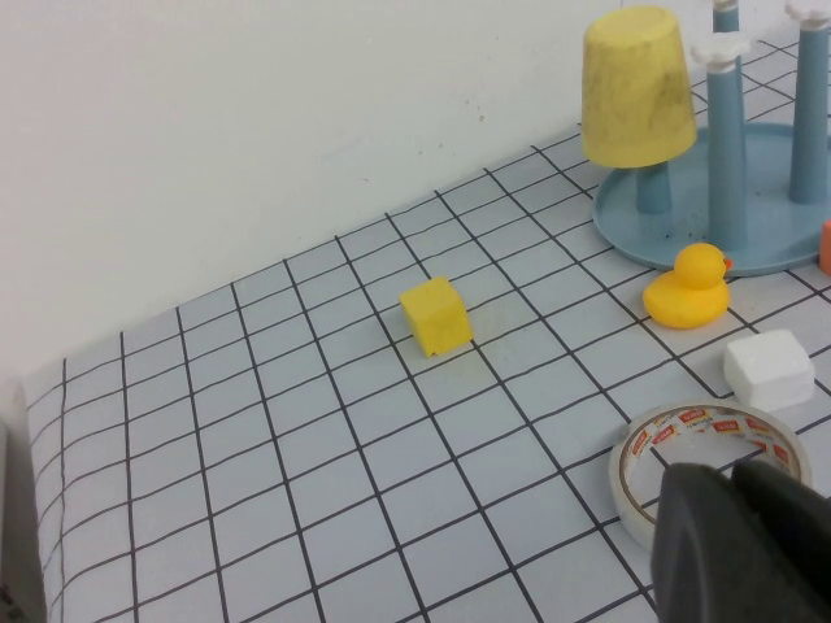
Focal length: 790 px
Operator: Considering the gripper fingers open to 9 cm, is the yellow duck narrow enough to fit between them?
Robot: yes
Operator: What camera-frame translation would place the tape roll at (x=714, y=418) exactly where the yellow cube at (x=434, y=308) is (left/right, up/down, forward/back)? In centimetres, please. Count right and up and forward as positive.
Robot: (-14.5, +5.9, +9.6)
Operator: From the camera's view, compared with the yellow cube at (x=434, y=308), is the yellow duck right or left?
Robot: right
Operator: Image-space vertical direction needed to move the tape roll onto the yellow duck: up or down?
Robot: up
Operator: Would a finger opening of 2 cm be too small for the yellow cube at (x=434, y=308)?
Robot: yes
